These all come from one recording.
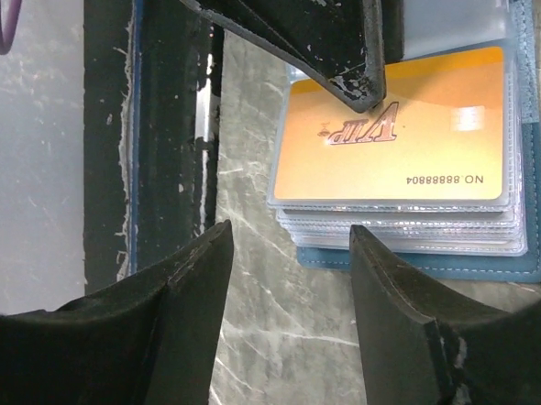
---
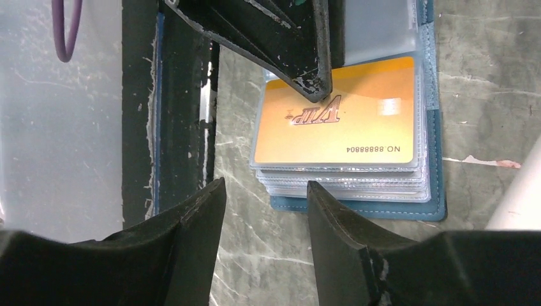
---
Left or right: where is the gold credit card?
right
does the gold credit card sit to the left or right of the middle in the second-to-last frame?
right
